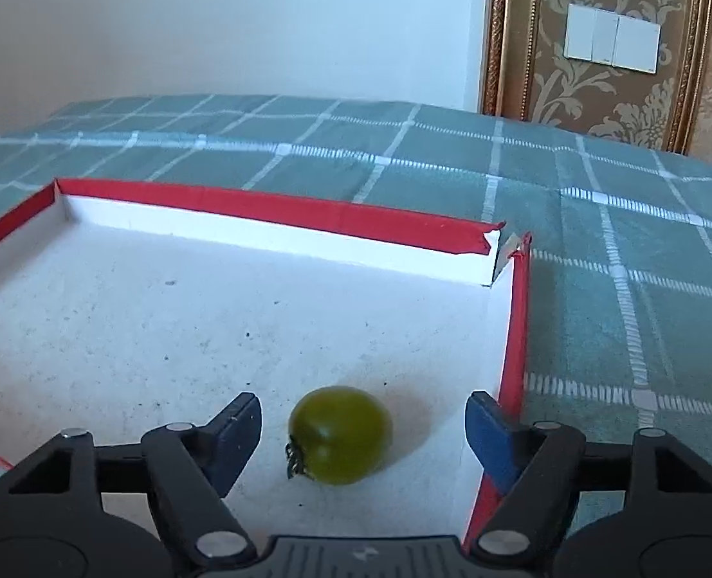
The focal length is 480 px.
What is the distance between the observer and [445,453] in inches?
6.81

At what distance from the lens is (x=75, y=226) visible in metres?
0.310

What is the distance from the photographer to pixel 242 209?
0.900 feet

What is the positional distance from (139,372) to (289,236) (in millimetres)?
113

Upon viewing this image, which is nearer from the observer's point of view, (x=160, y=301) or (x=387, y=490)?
(x=387, y=490)

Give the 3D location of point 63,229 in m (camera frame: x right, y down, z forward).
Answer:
(-0.216, -0.043, 0.307)

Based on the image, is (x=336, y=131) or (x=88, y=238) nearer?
(x=88, y=238)

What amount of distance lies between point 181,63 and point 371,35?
0.336 meters

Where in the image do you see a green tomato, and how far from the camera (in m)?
(340, 435), 0.150 m

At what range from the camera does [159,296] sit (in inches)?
9.71

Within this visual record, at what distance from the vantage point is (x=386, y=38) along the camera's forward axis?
2.374 ft

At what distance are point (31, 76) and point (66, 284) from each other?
803 mm

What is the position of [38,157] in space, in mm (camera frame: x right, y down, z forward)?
(-361, -149, 447)

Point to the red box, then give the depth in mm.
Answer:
(266, 210), 270 mm

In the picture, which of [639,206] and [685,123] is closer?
[639,206]

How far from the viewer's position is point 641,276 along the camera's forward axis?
0.267 m

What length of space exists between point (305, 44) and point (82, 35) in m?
0.430

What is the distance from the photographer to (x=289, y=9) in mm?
695

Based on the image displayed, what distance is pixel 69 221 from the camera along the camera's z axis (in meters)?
0.317
